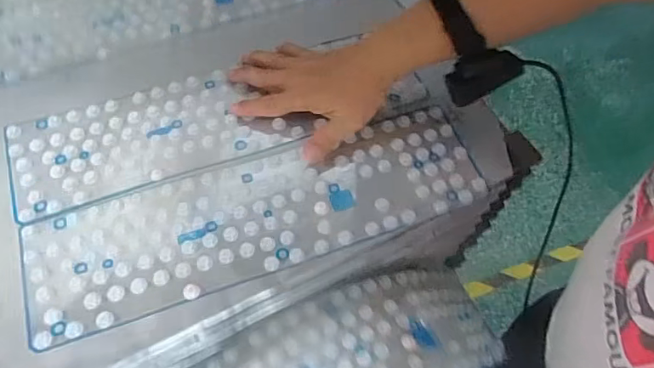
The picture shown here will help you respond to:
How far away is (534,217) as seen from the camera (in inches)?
58.80

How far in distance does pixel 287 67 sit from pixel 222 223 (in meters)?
0.175

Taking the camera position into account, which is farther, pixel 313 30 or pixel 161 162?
pixel 313 30

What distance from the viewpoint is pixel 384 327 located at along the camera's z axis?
0.496 meters

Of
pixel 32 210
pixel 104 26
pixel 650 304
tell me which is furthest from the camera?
pixel 104 26

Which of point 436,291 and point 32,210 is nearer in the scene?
point 32,210

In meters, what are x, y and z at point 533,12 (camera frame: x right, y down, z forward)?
(0.176, -0.147, 0.437)

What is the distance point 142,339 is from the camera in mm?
424

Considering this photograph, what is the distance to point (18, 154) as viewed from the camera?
1.630 feet

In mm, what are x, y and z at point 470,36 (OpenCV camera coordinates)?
(133, -137, 476)

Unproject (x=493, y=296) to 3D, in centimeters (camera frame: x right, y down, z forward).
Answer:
(45.4, 30.5, 142.5)

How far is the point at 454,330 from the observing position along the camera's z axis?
54.6 cm

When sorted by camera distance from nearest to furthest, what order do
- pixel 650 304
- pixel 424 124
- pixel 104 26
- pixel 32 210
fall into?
pixel 650 304 < pixel 32 210 < pixel 424 124 < pixel 104 26

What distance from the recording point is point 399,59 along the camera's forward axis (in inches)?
18.87

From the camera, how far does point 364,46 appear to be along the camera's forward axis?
48.7cm

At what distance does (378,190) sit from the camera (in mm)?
500

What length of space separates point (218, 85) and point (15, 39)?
9.38 inches

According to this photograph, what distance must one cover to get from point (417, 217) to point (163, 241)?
0.766ft

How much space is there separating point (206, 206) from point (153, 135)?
9.7cm

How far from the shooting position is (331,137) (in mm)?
495

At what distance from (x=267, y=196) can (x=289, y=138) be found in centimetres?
6.9

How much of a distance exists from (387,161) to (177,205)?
205 millimetres

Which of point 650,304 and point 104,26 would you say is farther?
point 104,26
